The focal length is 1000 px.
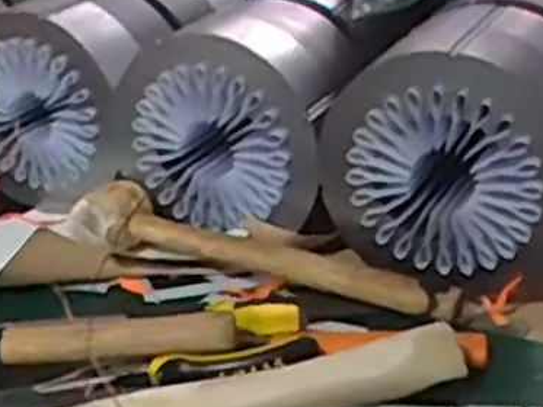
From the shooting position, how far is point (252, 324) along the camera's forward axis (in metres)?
0.579

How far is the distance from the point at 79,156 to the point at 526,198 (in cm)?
33.1

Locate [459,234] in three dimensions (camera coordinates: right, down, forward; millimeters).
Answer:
(113, 19, 610)

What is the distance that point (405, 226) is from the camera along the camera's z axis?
2.055 ft

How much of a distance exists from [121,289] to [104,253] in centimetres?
2.7

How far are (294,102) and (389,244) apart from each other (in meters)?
0.109

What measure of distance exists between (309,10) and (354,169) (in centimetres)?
13.9

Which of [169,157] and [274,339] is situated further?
[169,157]

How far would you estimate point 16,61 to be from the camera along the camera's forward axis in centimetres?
72.5

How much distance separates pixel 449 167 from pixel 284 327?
13.5cm

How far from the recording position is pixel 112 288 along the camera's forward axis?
0.662 meters

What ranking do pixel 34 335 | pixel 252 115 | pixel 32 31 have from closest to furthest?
1. pixel 34 335
2. pixel 252 115
3. pixel 32 31

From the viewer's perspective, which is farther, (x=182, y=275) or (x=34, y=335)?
(x=182, y=275)

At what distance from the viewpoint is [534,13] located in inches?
25.00

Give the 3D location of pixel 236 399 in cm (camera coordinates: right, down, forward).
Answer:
(-1.7, 9.6, 49.1)

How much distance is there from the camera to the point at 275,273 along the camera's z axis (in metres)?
0.635

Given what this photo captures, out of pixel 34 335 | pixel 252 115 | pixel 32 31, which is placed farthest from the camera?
pixel 32 31

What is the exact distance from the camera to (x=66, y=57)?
71.1cm

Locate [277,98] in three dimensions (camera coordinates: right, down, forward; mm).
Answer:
(4, -67, 631)

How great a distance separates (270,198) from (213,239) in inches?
1.83

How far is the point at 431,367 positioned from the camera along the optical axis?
514 millimetres

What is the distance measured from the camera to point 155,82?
2.170 ft

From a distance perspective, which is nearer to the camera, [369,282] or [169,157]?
[369,282]
